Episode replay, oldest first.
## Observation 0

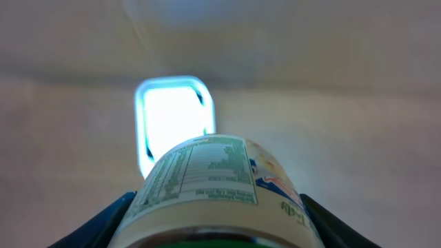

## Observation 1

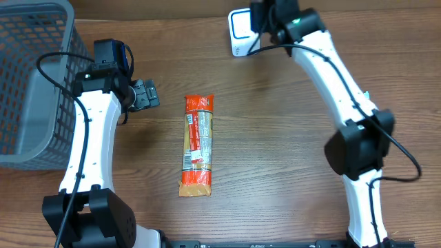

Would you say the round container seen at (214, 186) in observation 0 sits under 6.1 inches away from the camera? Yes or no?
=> Yes
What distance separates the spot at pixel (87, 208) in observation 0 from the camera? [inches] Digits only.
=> 12.0
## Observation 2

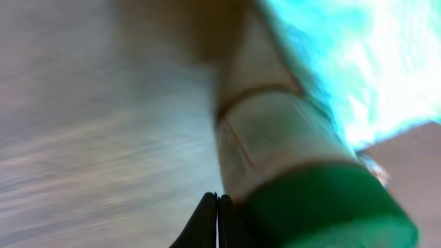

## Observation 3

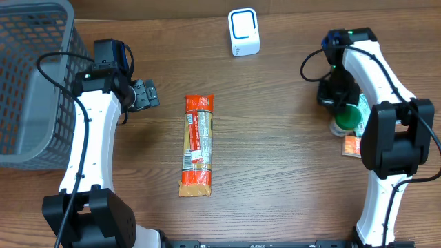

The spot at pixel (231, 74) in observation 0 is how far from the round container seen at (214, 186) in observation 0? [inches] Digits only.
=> 11.1
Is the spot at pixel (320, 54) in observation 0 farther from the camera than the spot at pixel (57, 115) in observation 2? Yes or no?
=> Yes
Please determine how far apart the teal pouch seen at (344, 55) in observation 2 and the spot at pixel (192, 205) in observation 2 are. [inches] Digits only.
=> 6.1
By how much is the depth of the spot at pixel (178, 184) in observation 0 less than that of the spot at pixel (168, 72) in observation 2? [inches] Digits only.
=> 1.9
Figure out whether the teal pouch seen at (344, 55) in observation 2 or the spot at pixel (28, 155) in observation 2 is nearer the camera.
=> teal pouch seen at (344, 55) in observation 2
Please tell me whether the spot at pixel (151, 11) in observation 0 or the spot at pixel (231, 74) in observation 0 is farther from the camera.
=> spot at pixel (231, 74) in observation 0
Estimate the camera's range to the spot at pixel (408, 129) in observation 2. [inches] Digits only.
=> 6.7
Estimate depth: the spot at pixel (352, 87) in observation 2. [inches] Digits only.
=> 4.6
